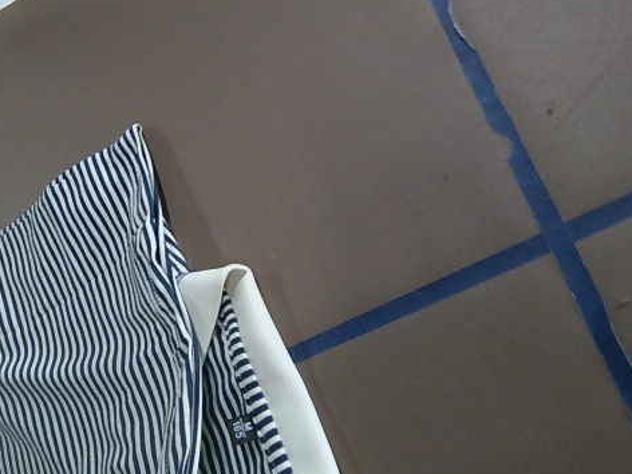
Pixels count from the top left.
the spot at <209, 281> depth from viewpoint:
34.4 cm
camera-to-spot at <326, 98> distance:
36.1 cm
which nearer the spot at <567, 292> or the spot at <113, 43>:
the spot at <567, 292>
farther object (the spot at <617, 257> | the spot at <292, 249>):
the spot at <292, 249>
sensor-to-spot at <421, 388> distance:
28.8 cm
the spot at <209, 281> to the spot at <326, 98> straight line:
12.4 cm
